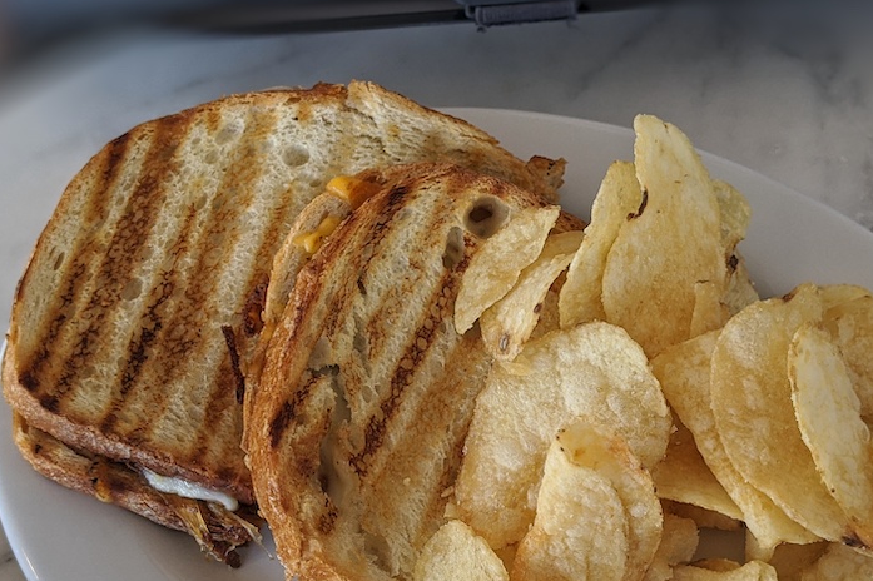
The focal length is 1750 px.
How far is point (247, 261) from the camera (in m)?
0.452
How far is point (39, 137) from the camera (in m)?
0.541
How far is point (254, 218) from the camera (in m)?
0.456
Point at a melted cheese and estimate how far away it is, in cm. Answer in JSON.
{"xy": [188, 490], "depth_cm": 42.7}
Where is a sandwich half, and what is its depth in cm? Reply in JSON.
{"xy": [193, 289], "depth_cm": 45.0}
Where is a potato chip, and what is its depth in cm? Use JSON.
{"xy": [770, 410], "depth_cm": 39.7}
